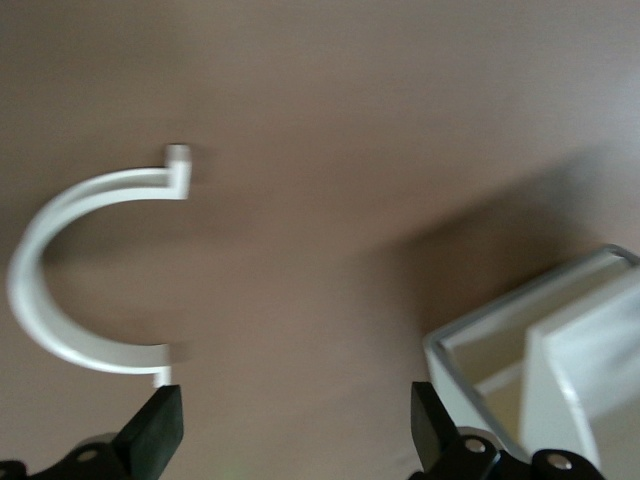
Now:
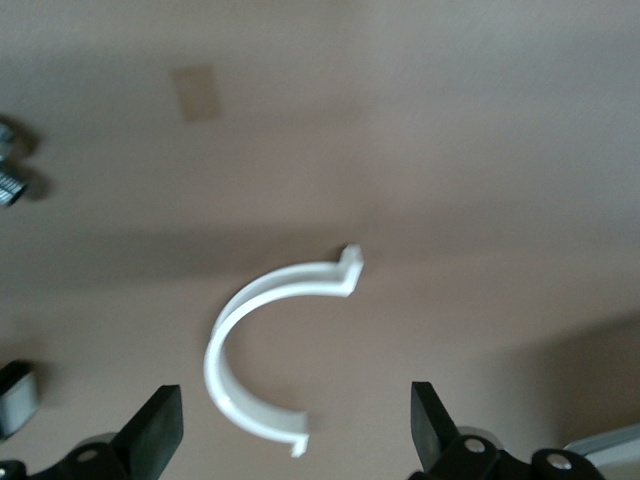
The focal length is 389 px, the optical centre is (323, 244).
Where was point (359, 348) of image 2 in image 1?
[213, 264]
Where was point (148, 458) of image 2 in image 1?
on the gripper
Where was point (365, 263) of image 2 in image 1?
[196, 163]
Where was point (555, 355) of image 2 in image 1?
[411, 251]
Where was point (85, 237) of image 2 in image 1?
out of view
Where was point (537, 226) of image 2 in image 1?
[380, 116]
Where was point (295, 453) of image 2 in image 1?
[158, 383]
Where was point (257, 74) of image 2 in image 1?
out of view
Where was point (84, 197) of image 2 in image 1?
out of view
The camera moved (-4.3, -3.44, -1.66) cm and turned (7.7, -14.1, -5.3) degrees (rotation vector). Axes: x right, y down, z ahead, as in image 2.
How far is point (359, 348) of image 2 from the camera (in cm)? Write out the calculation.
Match in image 1: (213, 264)
Lens distortion: small
With the camera's turn undone = (213, 264) rotated by (-7.7, 14.1, 5.3) degrees = (307, 310)
Parallax in x = 307 - 359 = -52 px
Pixels from centre = 307 - 323 = -16 px
Depth = (focal length · move right - pixels from centre · move ahead) / parallax = (389 · (-4.3) - (-16) · (-1.66)) / (-52) = (-1672.7 - 26.56) / (-52) = -1699.26 / (-52) = 32.7 cm
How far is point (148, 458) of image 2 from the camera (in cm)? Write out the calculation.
Match in image 1: it moves with the camera, so can't triangulate
Depth ≈ 12.1 cm
